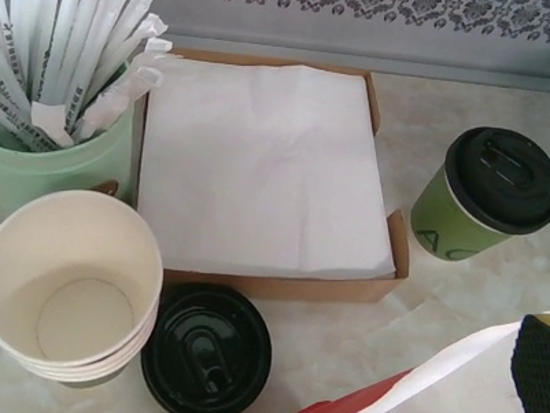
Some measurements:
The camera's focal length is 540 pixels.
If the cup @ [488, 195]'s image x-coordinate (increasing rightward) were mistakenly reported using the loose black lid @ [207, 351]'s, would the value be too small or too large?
too small

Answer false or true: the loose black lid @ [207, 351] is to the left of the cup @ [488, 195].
true

